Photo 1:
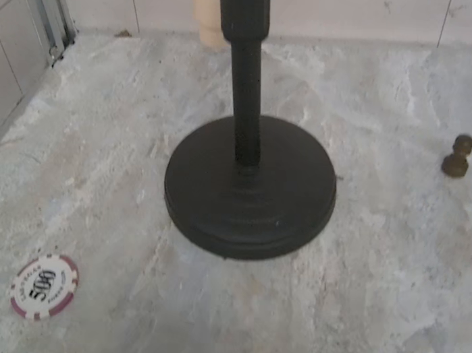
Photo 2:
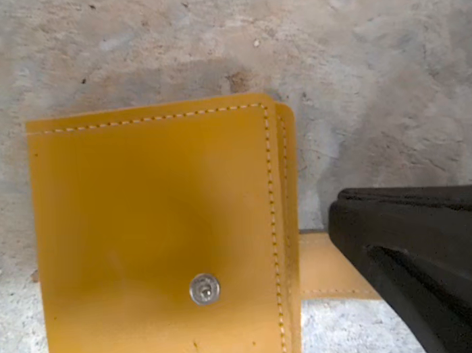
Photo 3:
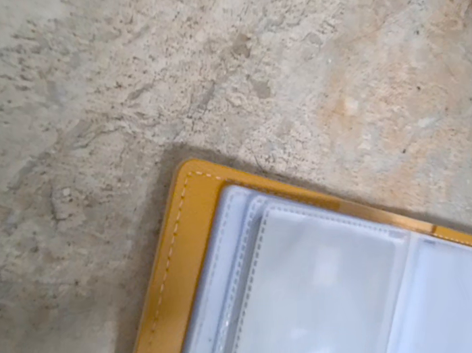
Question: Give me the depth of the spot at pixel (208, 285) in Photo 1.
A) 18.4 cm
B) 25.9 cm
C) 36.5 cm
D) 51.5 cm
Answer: B) 25.9 cm

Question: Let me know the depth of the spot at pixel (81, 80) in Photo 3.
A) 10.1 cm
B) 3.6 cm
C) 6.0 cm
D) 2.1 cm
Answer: A) 10.1 cm

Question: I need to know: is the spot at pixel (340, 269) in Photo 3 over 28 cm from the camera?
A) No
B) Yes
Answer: A) No

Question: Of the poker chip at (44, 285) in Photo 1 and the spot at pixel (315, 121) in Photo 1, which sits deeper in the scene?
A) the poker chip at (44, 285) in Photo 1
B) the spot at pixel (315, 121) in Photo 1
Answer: B) the spot at pixel (315, 121) in Photo 1

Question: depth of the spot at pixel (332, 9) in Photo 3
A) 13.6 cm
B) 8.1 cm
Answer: A) 13.6 cm

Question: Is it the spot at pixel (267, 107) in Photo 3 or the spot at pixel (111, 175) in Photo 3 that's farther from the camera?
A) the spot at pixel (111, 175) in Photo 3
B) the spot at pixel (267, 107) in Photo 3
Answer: B) the spot at pixel (267, 107) in Photo 3

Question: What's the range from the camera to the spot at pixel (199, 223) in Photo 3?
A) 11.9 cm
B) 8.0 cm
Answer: A) 11.9 cm

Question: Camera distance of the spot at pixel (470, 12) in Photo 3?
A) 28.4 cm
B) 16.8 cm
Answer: B) 16.8 cm

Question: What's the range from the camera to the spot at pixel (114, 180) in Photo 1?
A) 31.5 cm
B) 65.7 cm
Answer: A) 31.5 cm

